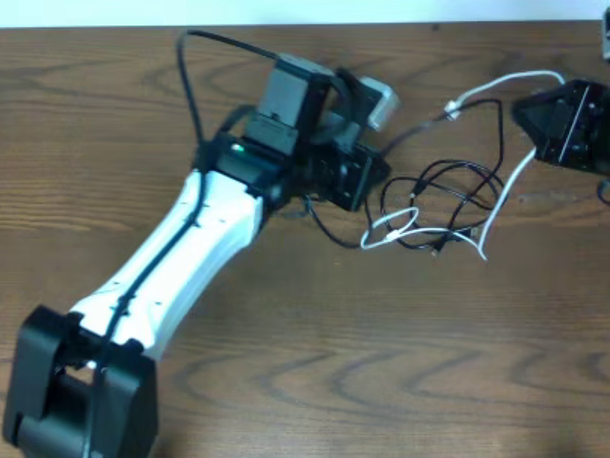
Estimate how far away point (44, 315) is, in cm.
45.8
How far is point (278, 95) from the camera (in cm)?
60.7
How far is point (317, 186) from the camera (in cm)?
69.1
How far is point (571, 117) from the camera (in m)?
0.521
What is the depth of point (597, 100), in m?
0.523
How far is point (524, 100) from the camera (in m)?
0.609
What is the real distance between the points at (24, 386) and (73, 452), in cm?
5.7
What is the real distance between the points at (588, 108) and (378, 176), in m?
0.288
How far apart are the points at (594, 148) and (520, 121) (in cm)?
9.3
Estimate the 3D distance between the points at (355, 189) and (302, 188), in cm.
5.8
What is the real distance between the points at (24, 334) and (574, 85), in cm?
43.5
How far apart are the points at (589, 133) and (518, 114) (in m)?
0.093
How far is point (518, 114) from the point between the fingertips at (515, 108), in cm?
1.2
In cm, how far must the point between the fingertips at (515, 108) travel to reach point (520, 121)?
1.9
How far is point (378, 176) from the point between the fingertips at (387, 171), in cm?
2.0
